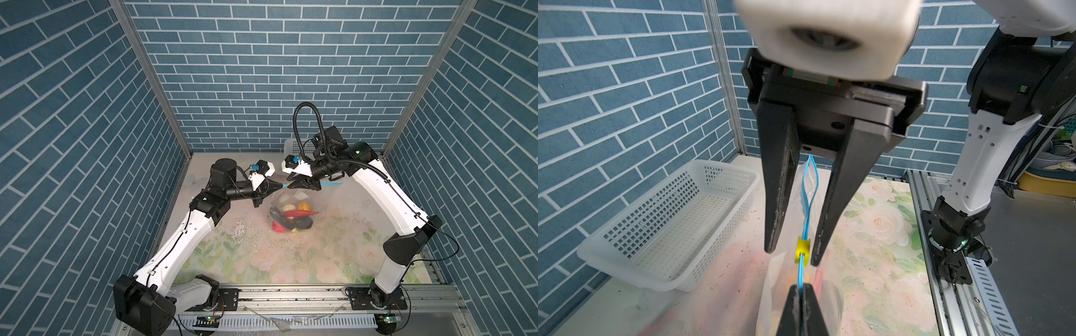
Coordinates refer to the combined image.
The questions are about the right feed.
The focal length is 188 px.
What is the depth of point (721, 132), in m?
0.767
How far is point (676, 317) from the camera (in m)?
0.382
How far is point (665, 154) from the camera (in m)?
0.555
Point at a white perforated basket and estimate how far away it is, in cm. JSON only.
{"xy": [669, 227], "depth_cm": 54.3}
